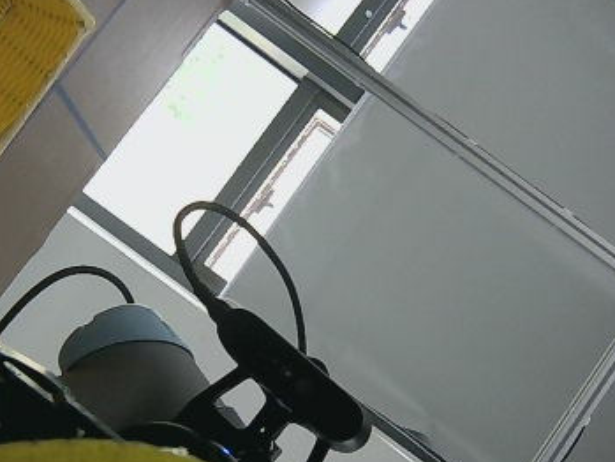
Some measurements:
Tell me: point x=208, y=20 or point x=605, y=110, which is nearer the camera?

Point x=208, y=20 and point x=605, y=110 differ in depth, and the closer of them is point x=208, y=20.

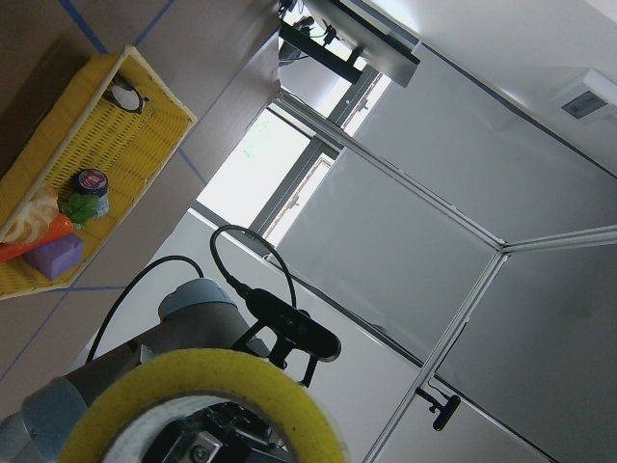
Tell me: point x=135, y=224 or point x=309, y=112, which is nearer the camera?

Point x=135, y=224 and point x=309, y=112 differ in depth, and the closer of them is point x=135, y=224.

